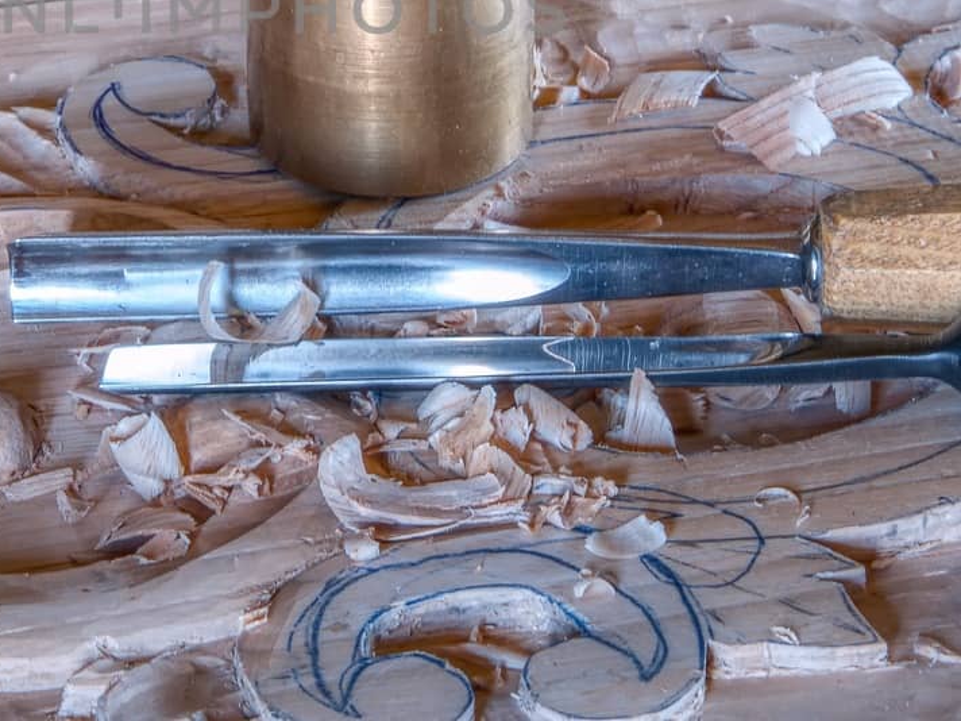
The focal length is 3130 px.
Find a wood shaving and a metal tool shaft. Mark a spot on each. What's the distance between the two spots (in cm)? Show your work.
Wood shaving: pixel (421, 501), depth ≈ 42.9 cm
Metal tool shaft: pixel (548, 363), depth ≈ 44.0 cm
Offset across the image ≈ 2.6 cm
Depth offset = 44.0 - 42.9 = 1.1 cm
Straight-line distance = √(offset across the image² + depth offset²) = √(2.6² + 1.1²) = 2.8 cm
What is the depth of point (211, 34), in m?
0.51
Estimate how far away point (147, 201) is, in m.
0.48
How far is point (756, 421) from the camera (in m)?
0.45
